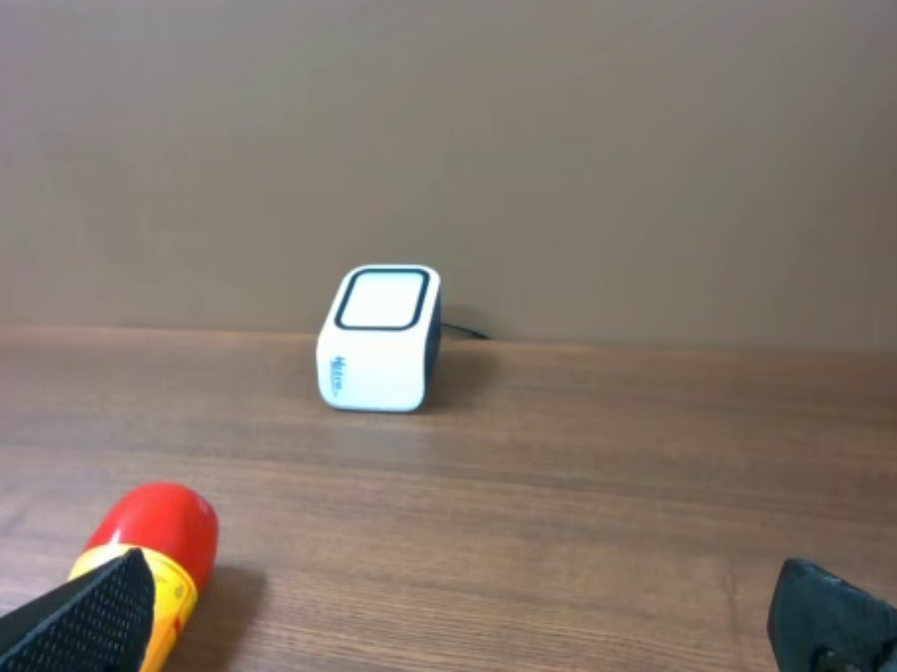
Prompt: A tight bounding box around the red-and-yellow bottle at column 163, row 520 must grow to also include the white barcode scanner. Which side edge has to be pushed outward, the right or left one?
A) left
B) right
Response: B

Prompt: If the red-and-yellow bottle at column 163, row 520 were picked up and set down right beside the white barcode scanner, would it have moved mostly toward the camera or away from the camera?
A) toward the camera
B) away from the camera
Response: B

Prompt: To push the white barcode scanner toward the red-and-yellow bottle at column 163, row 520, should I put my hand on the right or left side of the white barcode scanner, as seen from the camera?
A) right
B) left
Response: A

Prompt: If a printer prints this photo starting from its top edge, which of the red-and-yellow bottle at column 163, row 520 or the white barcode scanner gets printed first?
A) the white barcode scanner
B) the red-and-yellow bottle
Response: A

